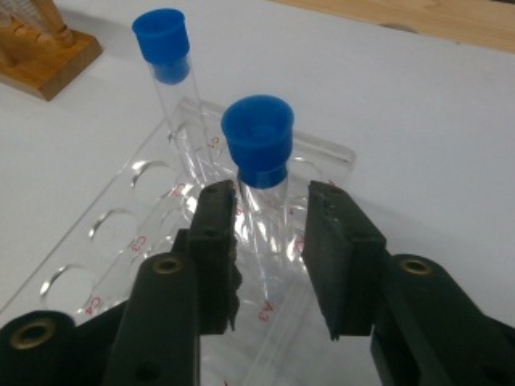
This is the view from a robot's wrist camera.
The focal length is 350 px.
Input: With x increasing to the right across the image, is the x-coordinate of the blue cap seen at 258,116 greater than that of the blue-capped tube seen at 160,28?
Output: yes
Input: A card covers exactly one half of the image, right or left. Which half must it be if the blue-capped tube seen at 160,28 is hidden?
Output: left
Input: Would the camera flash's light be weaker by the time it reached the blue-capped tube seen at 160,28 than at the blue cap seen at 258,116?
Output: yes
